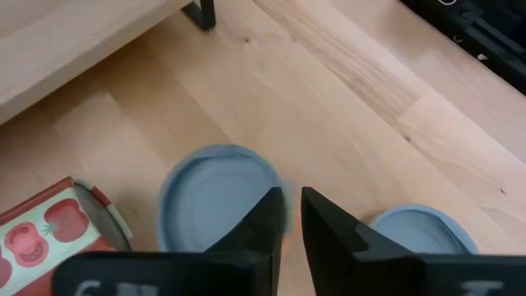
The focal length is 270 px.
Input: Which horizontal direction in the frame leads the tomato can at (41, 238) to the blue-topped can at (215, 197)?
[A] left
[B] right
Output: B
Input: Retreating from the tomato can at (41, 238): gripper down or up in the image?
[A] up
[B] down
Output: A
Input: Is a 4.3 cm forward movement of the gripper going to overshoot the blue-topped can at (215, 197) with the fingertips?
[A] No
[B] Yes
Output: B
